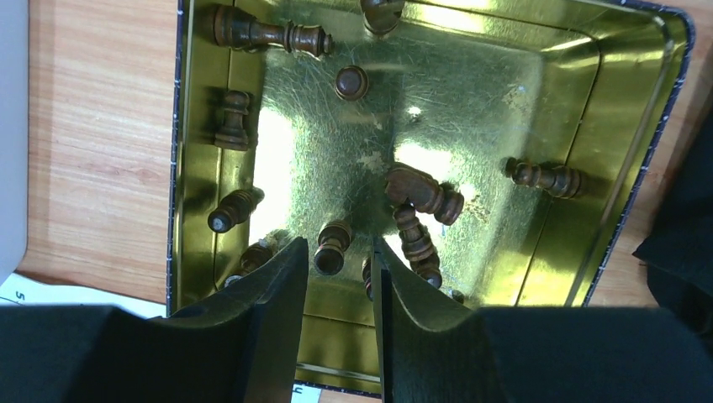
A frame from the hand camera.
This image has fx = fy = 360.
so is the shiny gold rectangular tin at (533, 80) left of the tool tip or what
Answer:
No
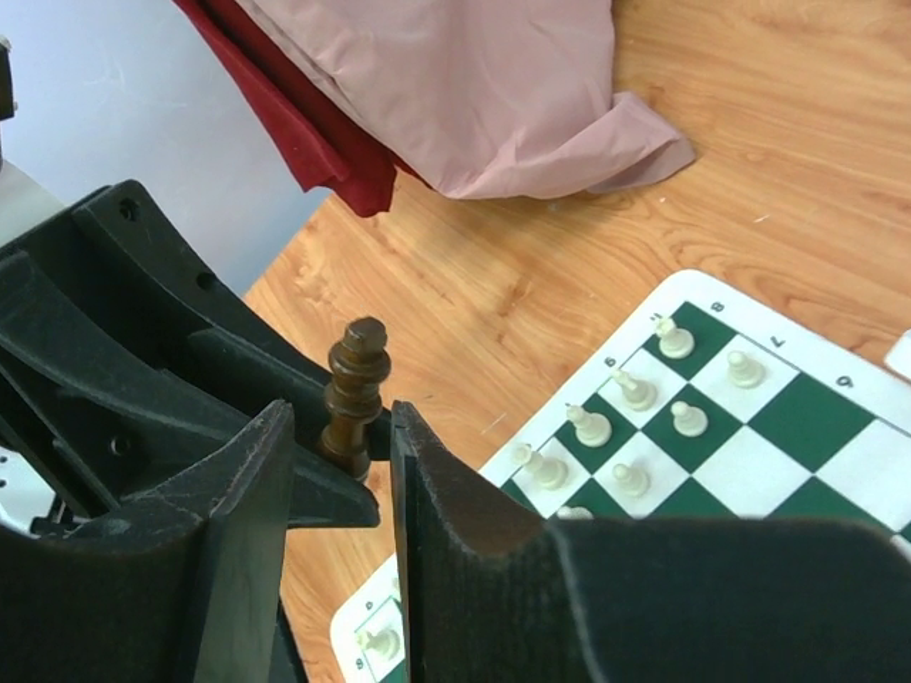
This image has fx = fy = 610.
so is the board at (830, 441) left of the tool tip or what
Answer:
No
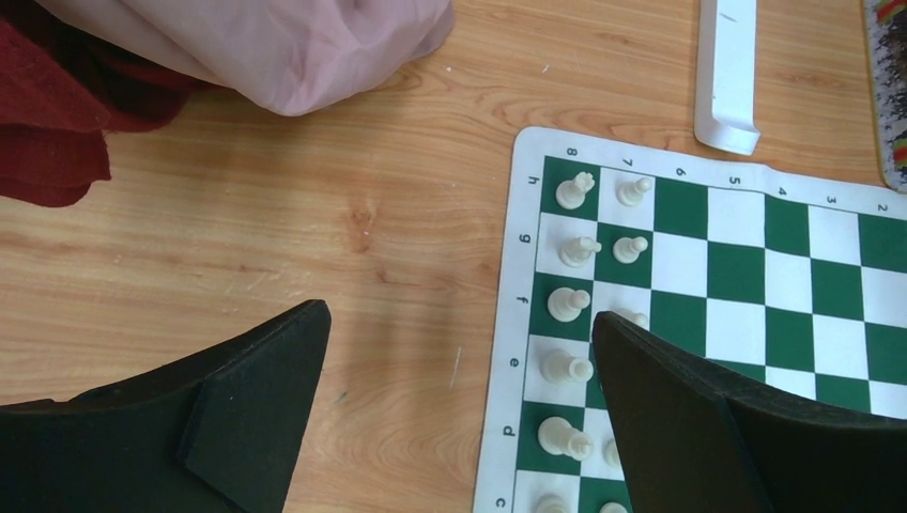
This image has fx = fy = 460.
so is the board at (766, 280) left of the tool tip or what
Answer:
No
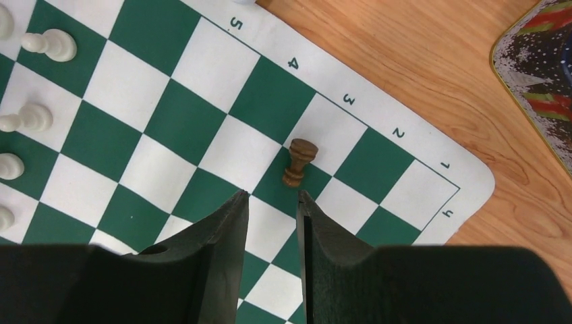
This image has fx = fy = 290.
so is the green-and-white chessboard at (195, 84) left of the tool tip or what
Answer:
Yes
